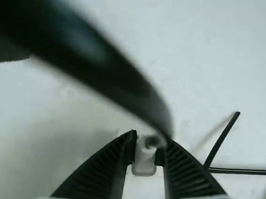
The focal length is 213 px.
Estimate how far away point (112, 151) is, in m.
0.113
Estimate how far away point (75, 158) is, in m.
0.172
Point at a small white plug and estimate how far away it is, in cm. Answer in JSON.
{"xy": [142, 161], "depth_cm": 12.3}
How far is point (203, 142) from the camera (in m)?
0.203
